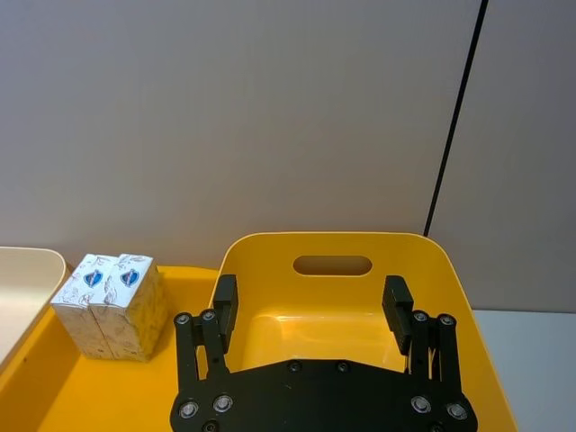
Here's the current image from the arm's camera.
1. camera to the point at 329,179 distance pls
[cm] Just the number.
31.1
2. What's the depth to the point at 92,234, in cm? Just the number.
38.5
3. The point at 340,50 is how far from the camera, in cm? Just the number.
24.0
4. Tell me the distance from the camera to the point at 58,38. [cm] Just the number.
25.2
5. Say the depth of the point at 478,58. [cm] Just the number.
23.4
